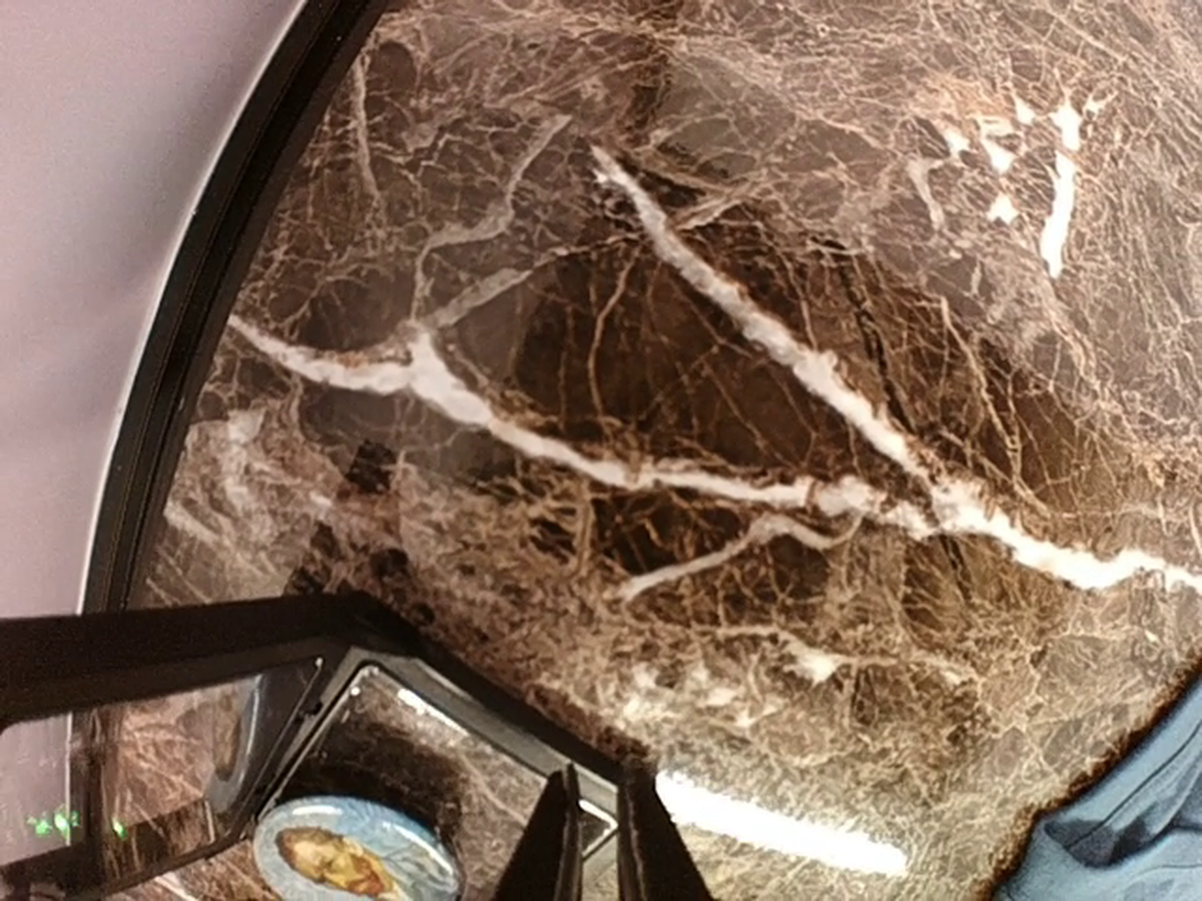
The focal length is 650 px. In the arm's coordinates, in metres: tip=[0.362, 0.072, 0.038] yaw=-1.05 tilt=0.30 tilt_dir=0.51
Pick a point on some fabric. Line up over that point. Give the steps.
Fabric: pixel (1086, 834)
Spot straight below the gripper: (598, 722)
Offset right in the image ≈ 0.131 m
Offset up in the image ≈ -0.053 m
Image right, in the arm's axes = (cos(yaw), sin(yaw)) = (cos(-1.05), sin(-1.05)) = (0.498, -0.867)
Image up, in the arm's axes = (-sin(yaw), cos(yaw)) = (0.867, 0.498)
Move = offset right × image right + offset up × image up = 0.131 × (0.498, -0.867) + (-0.053) × (0.867, 0.498) = (0.019, -0.140) m
Goal = tip + move = (0.362, 0.072) + (0.019, -0.140) = (0.381, -0.068) m
Length of the move = √(0.019² + (-0.140)²) = 0.141 m
Lined up to begin with (within 0.02 m)? 0.141 ≥ 0.02, so no
